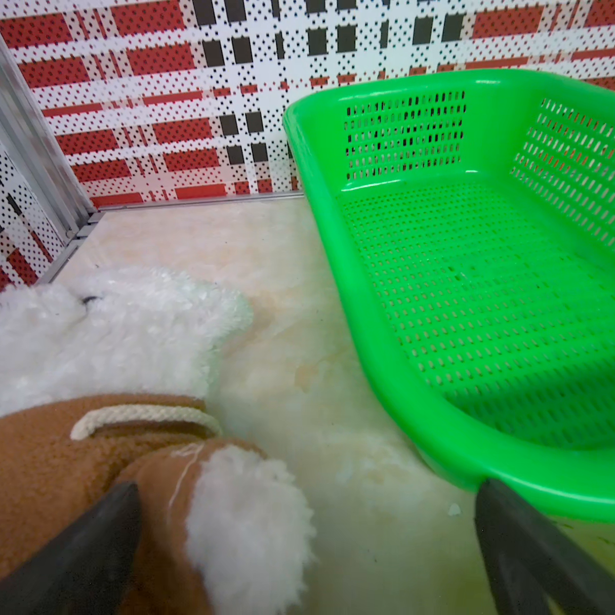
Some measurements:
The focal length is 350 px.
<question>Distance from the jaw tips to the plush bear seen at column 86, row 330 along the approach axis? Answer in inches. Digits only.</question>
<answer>2.7</answer>
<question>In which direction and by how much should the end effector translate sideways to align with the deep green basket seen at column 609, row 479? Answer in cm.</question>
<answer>7.9 to the right</answer>
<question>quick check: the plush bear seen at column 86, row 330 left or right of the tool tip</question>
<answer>left</answer>
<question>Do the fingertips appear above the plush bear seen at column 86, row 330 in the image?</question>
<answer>no</answer>
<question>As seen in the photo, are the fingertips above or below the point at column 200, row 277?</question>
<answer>below</answer>
